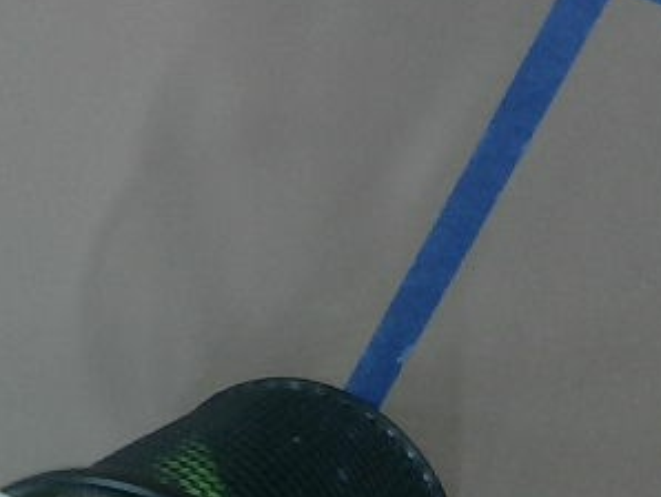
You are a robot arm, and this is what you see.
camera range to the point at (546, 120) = 239 mm
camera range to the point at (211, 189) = 266 mm
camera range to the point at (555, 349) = 244 mm
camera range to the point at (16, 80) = 281 mm
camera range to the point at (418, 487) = 246 mm
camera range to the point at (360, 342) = 258 mm
